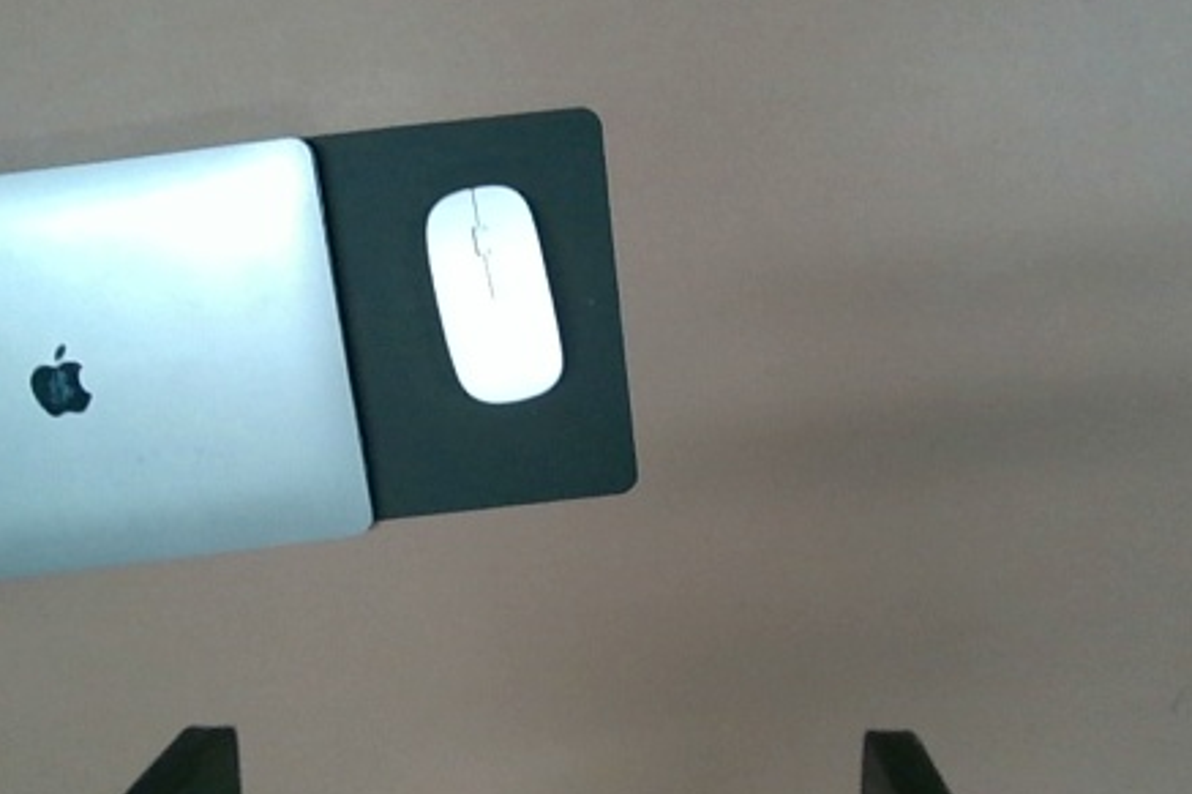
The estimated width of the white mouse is 58 millimeters.
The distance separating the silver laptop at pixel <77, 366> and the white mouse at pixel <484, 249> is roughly 223 millimeters.
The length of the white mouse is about 112 millimeters.
